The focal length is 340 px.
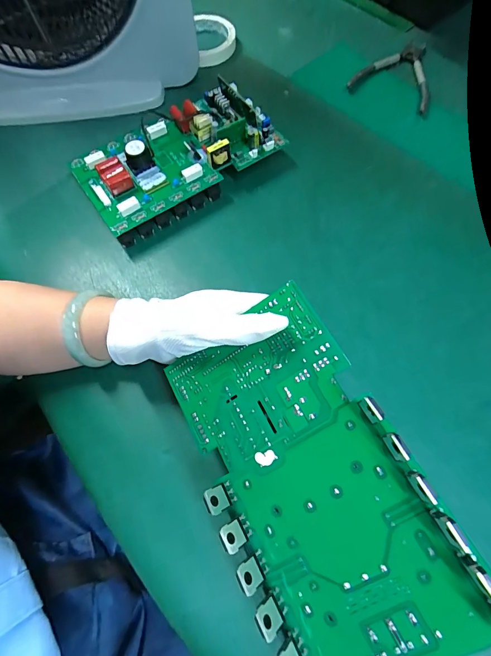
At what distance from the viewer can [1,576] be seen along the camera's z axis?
247 mm

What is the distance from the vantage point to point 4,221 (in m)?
0.404

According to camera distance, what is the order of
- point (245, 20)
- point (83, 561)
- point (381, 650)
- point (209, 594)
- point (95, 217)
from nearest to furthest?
1. point (381, 650)
2. point (209, 594)
3. point (83, 561)
4. point (95, 217)
5. point (245, 20)

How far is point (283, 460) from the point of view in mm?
230

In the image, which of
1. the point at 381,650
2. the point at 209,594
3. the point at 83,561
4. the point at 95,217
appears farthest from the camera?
the point at 95,217

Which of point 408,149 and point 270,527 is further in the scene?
point 408,149

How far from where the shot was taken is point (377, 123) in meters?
0.454

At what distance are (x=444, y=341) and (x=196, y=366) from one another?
0.250m

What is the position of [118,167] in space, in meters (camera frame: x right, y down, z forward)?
(-0.139, -0.175, 0.369)

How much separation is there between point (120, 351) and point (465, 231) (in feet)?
1.299

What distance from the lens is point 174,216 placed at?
0.391m

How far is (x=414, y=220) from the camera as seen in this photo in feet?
1.298

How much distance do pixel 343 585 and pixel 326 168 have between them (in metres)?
0.418

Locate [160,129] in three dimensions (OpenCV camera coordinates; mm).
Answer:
(-100, -234, 399)

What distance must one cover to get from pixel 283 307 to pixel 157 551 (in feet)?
0.746

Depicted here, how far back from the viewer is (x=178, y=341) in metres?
0.249

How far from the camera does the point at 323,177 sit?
0.417 meters

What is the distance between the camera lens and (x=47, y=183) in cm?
42.3

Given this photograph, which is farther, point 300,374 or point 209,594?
point 209,594

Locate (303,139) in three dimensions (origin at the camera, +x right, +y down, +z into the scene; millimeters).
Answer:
(76, -247, 445)

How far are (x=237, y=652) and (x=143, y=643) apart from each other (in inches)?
5.98

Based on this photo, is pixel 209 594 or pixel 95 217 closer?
pixel 209 594

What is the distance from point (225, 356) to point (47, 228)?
302mm
